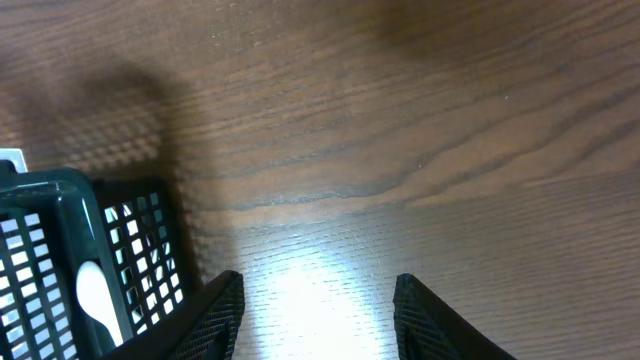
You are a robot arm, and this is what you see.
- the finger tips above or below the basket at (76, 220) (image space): below
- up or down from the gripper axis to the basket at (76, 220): down
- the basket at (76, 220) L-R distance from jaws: left: 19.6 cm
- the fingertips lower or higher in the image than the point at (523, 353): higher
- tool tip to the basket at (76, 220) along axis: 15.0 cm
